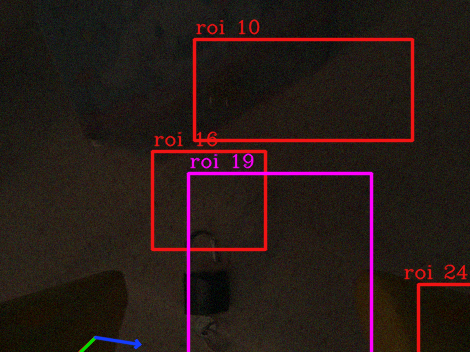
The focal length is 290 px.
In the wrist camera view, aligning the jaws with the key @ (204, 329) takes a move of 25 mm left and 124 mm down.
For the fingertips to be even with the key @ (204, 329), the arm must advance 73 mm.
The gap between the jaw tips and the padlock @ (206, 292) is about 123 mm.
